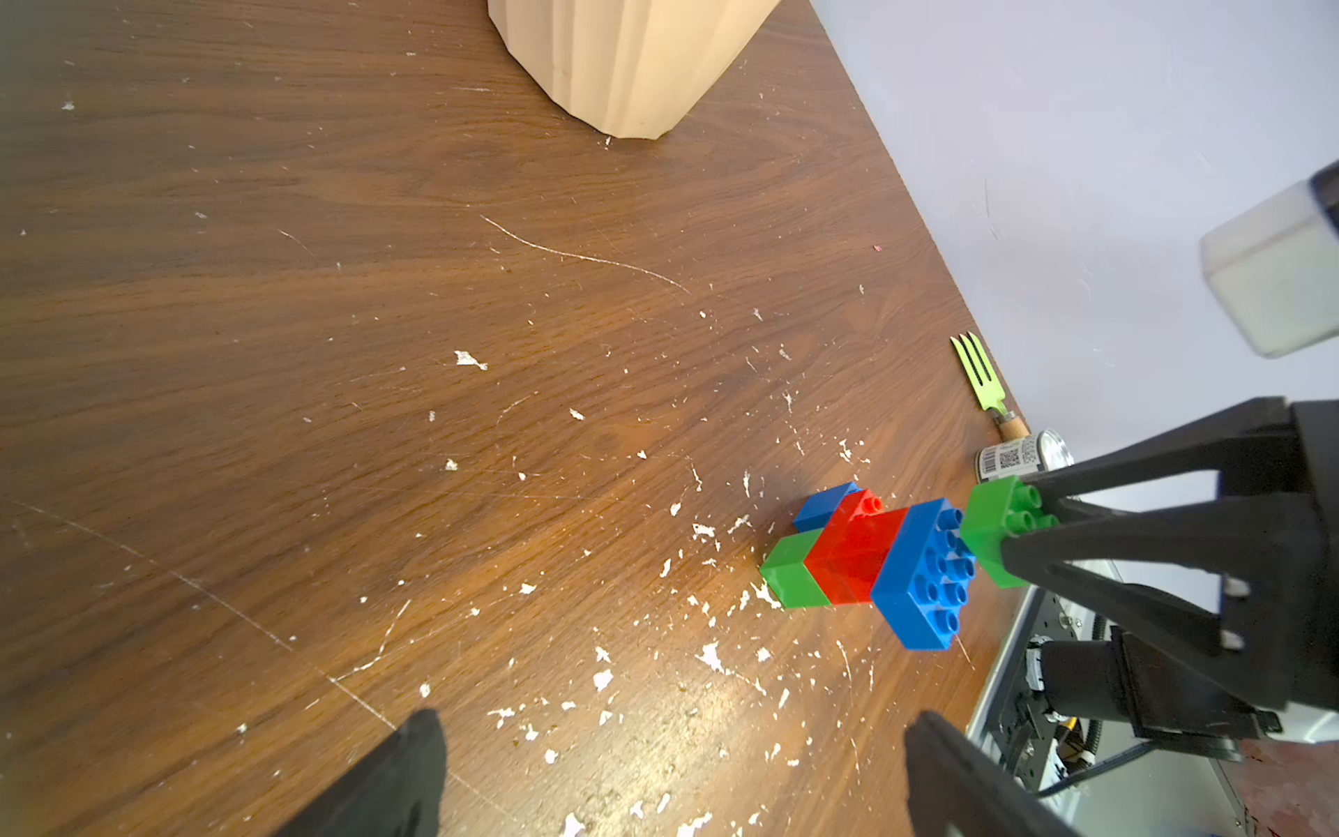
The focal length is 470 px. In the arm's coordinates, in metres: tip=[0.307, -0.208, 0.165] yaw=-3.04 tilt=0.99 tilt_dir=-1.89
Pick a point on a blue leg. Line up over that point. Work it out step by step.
Blue leg: at (826, 503)
Spot straight below the gripper: (497, 682)
Gap right in the image ≈ 0.198 m
Gap up in the image ≈ 0.100 m
Image right, in the arm's axes = (cos(yaw), sin(yaw)) = (cos(-3.04), sin(-3.04)) = (-0.995, -0.101)
Image up, in the arm's axes = (-sin(yaw), cos(yaw)) = (0.101, -0.995)
Move = gap right · image right + gap up · image up = 0.198 · (-0.995, -0.101) + 0.100 · (0.101, -0.995) = (-0.187, -0.119) m
New position = tip + move = (0.307, -0.208) + (-0.187, -0.119) = (0.120, -0.327) m
Length of the move = √((-0.187)² + (-0.119)²) = 0.222 m
Already lined up (within 0.02 m)? 0.222 ≥ 0.02, so no
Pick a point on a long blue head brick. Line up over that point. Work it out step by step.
Long blue head brick: at (925, 572)
Spot straight below the gripper: (497, 682)
Gap right in the image ≈ 0.151 m
Gap up in the image ≈ 0.043 m
Image right, in the arm's axes = (cos(yaw), sin(yaw)) = (cos(-3.04), sin(-3.04)) = (-0.995, -0.101)
Image up, in the arm's axes = (-sin(yaw), cos(yaw)) = (0.101, -0.995)
Move = gap right · image right + gap up · image up = 0.151 · (-0.995, -0.101) + 0.043 · (0.101, -0.995) = (-0.146, -0.058) m
New position = tip + move = (0.307, -0.208) + (-0.146, -0.058) = (0.161, -0.266) m
Length of the move = √((-0.146)² + (-0.058)²) = 0.157 m
Already lined up (within 0.02 m)? 0.157 ≥ 0.02, so no
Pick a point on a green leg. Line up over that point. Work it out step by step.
Green leg: at (793, 572)
Spot straight below the gripper: (497, 682)
Gap right in the image ≈ 0.161 m
Gap up in the image ≈ 0.054 m
Image right, in the arm's axes = (cos(yaw), sin(yaw)) = (cos(-3.04), sin(-3.04)) = (-0.995, -0.101)
Image up, in the arm's axes = (-sin(yaw), cos(yaw)) = (0.101, -0.995)
Move = gap right · image right + gap up · image up = 0.161 · (-0.995, -0.101) + 0.054 · (0.101, -0.995) = (-0.155, -0.070) m
New position = tip + move = (0.307, -0.208) + (-0.155, -0.070) = (0.152, -0.278) m
Length of the move = √((-0.155)² + (-0.070)²) = 0.170 m
Already lined up (within 0.02 m)? 0.170 ≥ 0.02, so no
